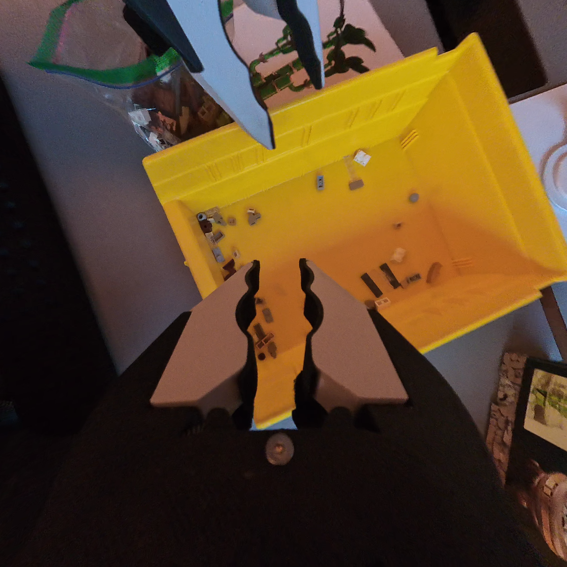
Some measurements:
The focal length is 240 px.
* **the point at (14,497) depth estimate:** 19.2 centimeters
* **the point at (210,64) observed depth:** 12.1 centimeters
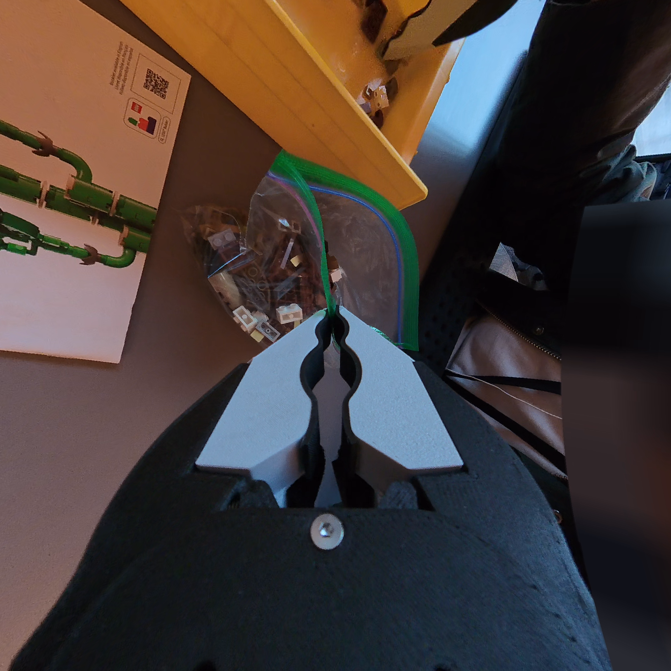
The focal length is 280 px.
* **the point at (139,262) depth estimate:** 18.9 centimeters
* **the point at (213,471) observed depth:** 6.4 centimeters
